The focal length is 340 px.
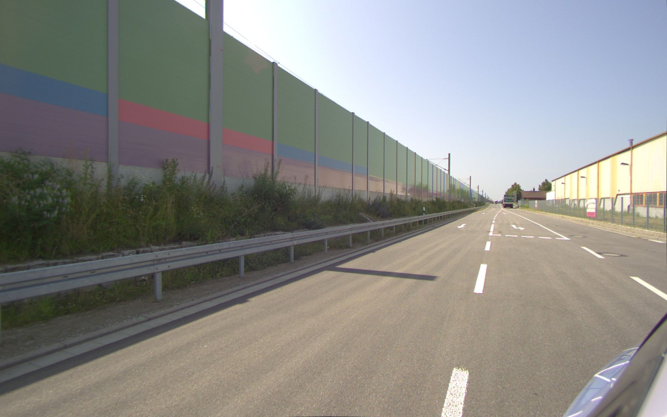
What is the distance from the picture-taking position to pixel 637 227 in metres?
22.6

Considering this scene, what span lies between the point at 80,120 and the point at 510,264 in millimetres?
10191

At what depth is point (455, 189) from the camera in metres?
69.3

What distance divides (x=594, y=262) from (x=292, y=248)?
7.79 m

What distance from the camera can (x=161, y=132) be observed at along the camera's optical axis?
912cm

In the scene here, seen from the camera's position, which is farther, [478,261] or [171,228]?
[478,261]

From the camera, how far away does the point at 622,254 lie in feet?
33.6

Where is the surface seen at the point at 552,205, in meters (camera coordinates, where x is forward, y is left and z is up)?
(58.20, -37.67, -0.21)

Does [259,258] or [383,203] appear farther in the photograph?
[383,203]

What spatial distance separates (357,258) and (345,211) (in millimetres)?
7765

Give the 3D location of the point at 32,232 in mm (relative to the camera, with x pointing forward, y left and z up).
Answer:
(5627, 4833, -436)

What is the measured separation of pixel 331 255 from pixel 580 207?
137ft

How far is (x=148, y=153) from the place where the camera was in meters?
8.80

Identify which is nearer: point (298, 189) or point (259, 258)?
point (259, 258)

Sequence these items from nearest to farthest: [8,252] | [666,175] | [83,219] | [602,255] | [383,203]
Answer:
1. [8,252]
2. [83,219]
3. [602,255]
4. [383,203]
5. [666,175]

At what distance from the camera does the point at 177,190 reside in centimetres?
932

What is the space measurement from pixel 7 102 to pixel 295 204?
31.5ft

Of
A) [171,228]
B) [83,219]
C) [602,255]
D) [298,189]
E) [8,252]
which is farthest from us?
[298,189]

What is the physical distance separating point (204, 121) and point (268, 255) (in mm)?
4385

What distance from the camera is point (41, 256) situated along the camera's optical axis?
5590 millimetres

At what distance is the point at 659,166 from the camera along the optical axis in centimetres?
3520

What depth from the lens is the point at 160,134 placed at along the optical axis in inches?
360

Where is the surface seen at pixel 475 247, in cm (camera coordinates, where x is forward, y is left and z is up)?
(1155, -490, -137)
